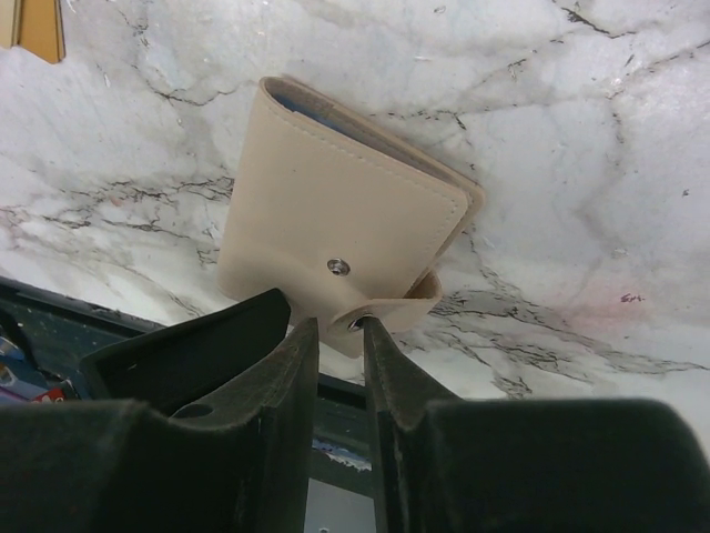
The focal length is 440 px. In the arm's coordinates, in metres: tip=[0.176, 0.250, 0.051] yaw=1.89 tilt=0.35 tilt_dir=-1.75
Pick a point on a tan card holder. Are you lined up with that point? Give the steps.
Tan card holder: pixel (344, 217)
Spot straight below the gripper: (360, 280)
Offset right in the image ≈ -0.007 m
Offset up in the image ≈ 0.027 m
Image right, in the arm's axes = (cos(yaw), sin(yaw)) = (cos(1.89), sin(1.89)) = (-0.314, 0.949)
Image up, in the arm's axes = (-sin(yaw), cos(yaw)) = (-0.949, -0.314)
Move = offset right × image right + offset up × image up = -0.007 × (-0.314, 0.949) + 0.027 × (-0.949, -0.314) = (-0.023, -0.015) m
Target = tip + move = (0.176, 0.250) + (-0.023, -0.015) = (0.153, 0.235) m
Length of the move = √((-0.023)² + (-0.015)²) = 0.027 m
Lined up (within 0.02 m)? 0.027 ≥ 0.02, so no
